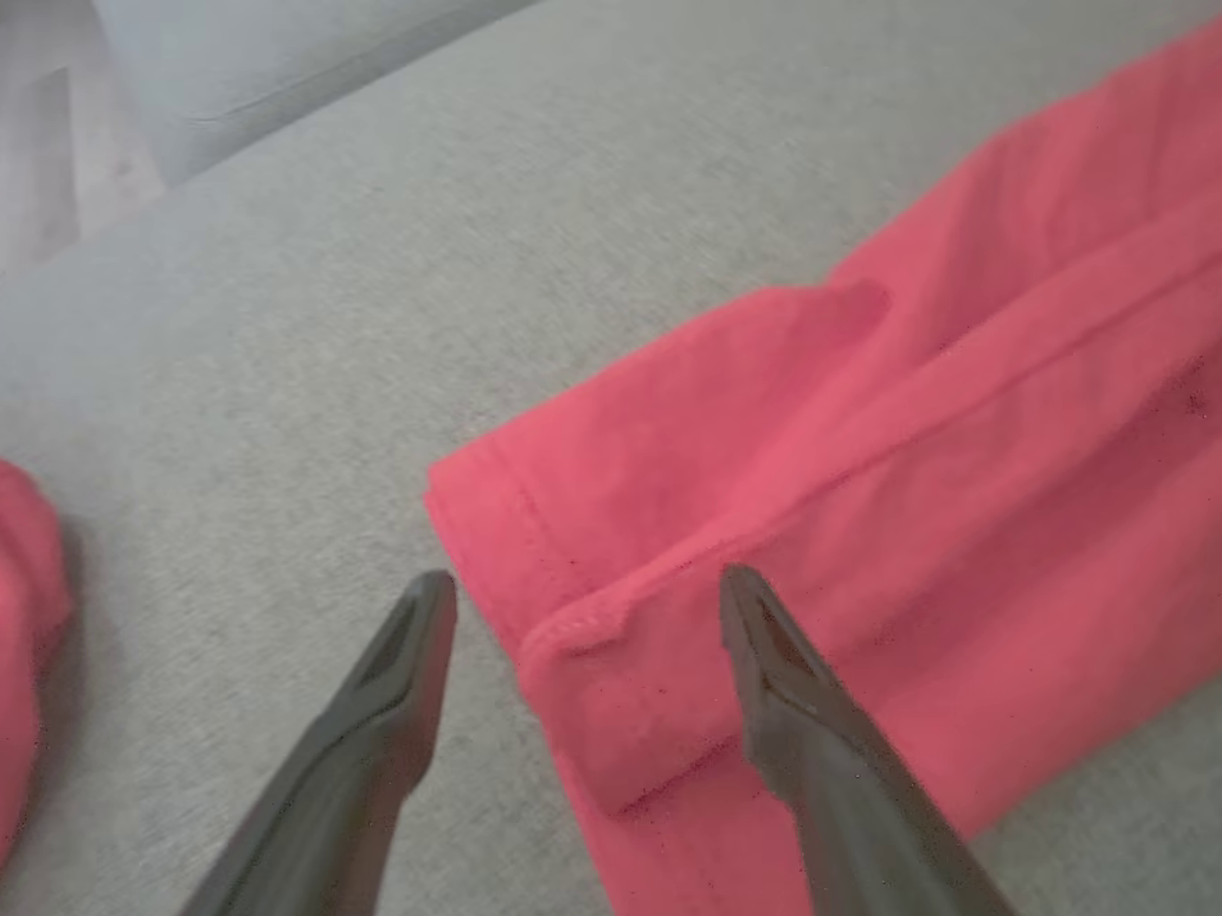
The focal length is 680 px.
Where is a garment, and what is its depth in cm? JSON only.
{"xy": [1062, 442], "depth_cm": 12.9}
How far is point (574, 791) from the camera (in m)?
0.126
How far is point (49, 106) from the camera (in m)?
1.568
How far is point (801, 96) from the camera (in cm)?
22.8
